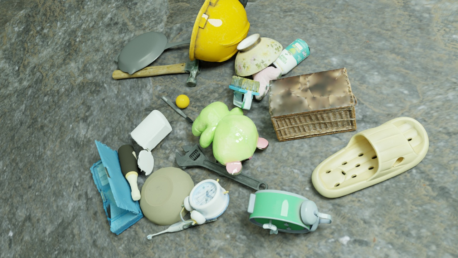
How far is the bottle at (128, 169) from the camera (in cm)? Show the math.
Edges: (124, 144), (136, 200)
Physical size parallel to the image plane: about 15.5 cm
Size in pixels = sqrt((136 - 124)^2 + (200 - 144)^2) = 57 px
Focal length: about 330 px
Depth = focal length * physical size / size in pixels = 330 * 15.5 / 57 = 89.7 cm
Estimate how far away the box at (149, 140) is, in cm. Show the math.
Edges: (164, 115), (138, 167)
Physical size parallel to the image plane: about 16.0 cm
Size in pixels = sqrt((164 - 138)^2 + (167 - 115)^2) = 58 px
Depth = focal length * physical size / size in pixels = 330 * 16.0 / 58 = 91.0 cm
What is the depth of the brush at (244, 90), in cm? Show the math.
Edges: (243, 77), (243, 109)
Physical size parallel to the image plane: about 8.3 cm
Size in pixels = 109 - 77 = 32 px
Depth = focal length * physical size / size in pixels = 330 * 8.3 / 32 = 85.6 cm
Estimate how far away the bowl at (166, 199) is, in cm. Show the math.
Edges: (176, 167), (154, 223)
Physical size parallel to the image plane: about 15.2 cm
Size in pixels = sqrt((176 - 154)^2 + (223 - 167)^2) = 60 px
Depth = focal length * physical size / size in pixels = 330 * 15.2 / 60 = 83.6 cm
